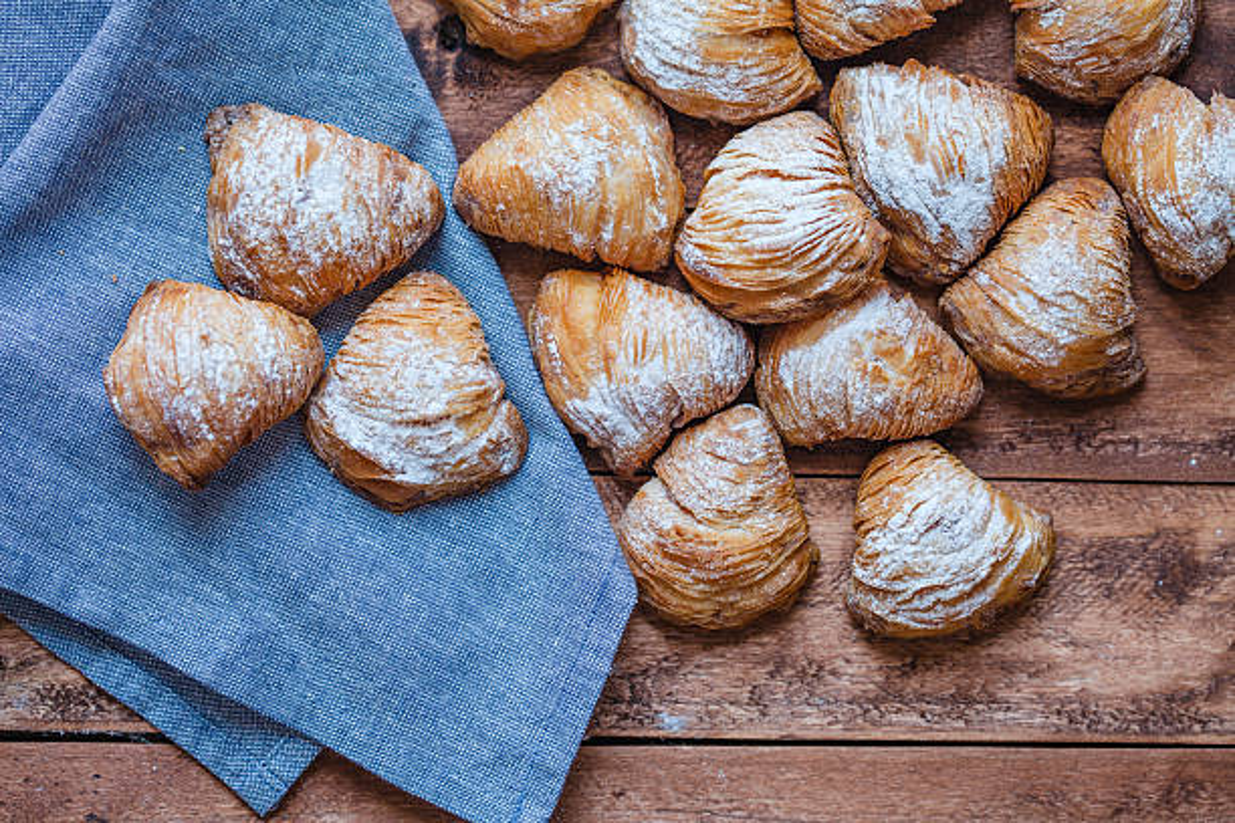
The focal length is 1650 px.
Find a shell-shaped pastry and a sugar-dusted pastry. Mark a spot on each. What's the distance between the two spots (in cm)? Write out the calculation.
Shell-shaped pastry: at (309, 208), depth ≈ 56.3 cm
Sugar-dusted pastry: at (416, 400), depth ≈ 57.2 cm
Difference across the image ≈ 7.4 cm
Depth difference = 57.2 − 56.3 = 0.9 cm
Total distance = √(difference across the image² + depth difference²) = √(7.4² + 0.9²) = 7.5 cm
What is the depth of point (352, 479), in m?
0.588
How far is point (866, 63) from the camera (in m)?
0.613
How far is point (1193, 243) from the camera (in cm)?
59.4
